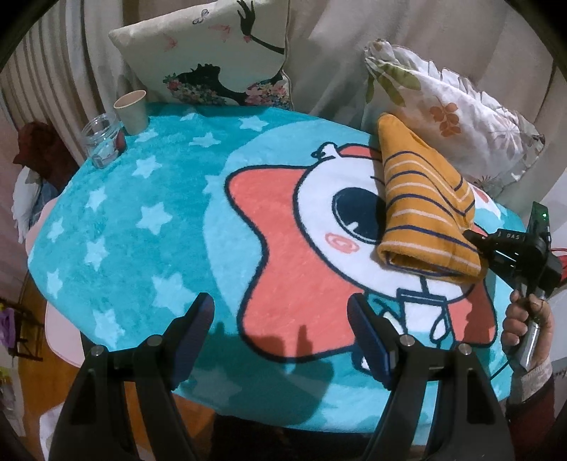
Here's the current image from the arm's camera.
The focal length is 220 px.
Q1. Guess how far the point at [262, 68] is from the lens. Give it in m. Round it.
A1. From the lens, the point at [262, 68] is about 0.30 m away.

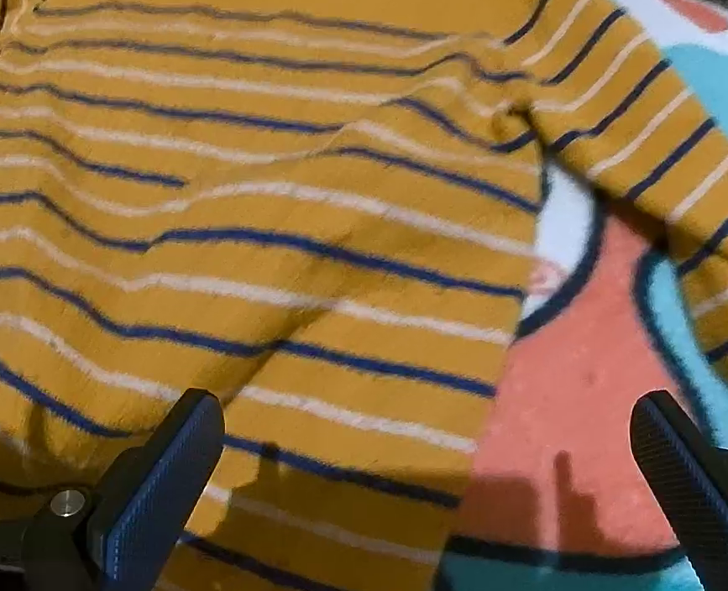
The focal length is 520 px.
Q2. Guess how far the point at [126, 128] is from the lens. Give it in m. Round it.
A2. From the lens, the point at [126, 128] is about 0.24 m away.

